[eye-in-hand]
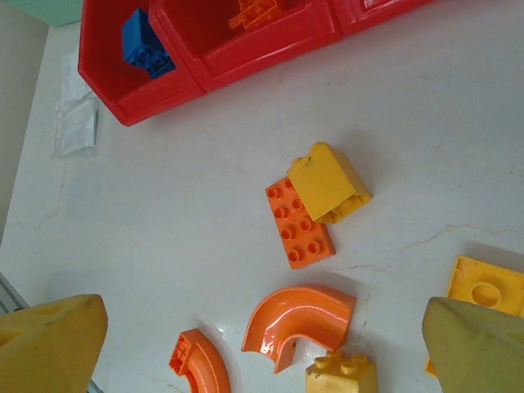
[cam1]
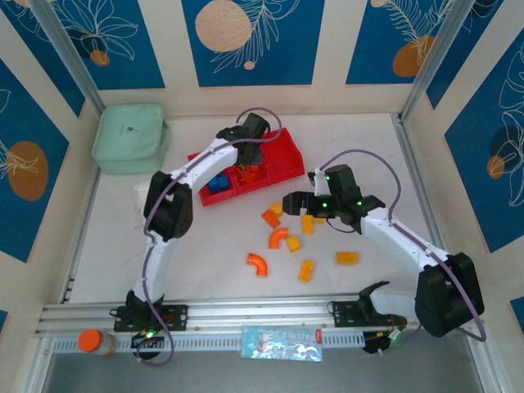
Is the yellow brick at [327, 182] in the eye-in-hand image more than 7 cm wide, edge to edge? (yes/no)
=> No
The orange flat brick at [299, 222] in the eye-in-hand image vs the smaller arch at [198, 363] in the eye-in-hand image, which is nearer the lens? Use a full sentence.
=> Between the orange flat brick at [299, 222] in the eye-in-hand image and the smaller arch at [198, 363] in the eye-in-hand image, the one more in the foreground is the orange flat brick.
